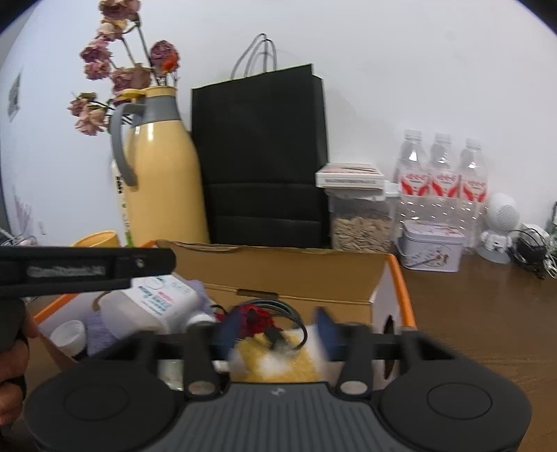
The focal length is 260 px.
### Is the gap between the camera and the point at (215, 188) smaller than 1000mm?
Yes

### Give me the depth of the point at (210, 115). Reply in plain English.
From where the picture was taken, the point at (210, 115) is about 428mm away.

### Tell me how far into the scene the point at (461, 310) sits, measured from the camera. Reply in plain English.
Relative to the camera, the point at (461, 310) sits at a depth of 268mm.

### From this vantage point, how far off is the point at (94, 81)? Reply in plain English.
The distance between the camera and the point at (94, 81) comes out to 578mm.

### I'm checking: the point at (251, 37) further than 200mm from the camera?
Yes

### need distance the point at (165, 200) to the point at (461, 310)
Reply in plain English.
The estimated distance from the point at (461, 310) to the point at (165, 200) is 444mm.

